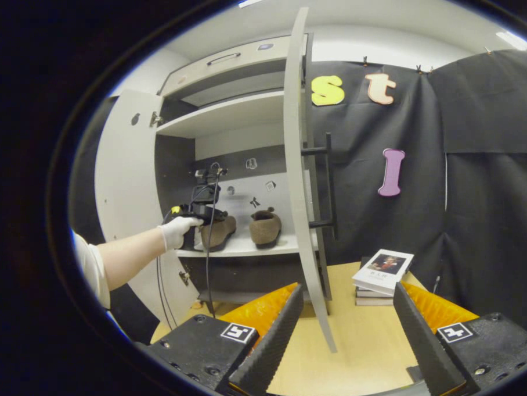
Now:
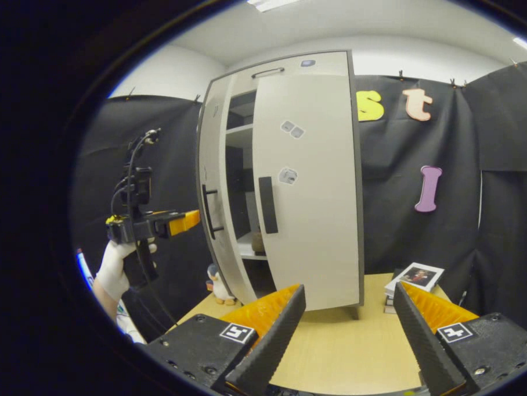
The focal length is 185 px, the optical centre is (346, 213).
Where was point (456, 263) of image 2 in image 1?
[425, 247]
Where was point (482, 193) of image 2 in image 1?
[447, 176]
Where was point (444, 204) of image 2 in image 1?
[409, 187]
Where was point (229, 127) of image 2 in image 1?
[179, 116]
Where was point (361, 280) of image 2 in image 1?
[326, 271]
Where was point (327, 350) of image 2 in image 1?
[301, 350]
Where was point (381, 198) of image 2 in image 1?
[341, 183]
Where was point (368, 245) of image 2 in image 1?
[329, 233]
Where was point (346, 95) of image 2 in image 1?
[300, 73]
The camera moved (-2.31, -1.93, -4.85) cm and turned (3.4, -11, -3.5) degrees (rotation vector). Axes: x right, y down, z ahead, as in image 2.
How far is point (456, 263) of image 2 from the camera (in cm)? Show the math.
In image 1: (425, 247)
Lens distortion: too large to triangulate
Estimated depth ≈ 106.0 cm
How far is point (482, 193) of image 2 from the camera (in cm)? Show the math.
In image 1: (447, 176)
Lens distortion: too large to triangulate
Estimated depth ≈ 93.0 cm
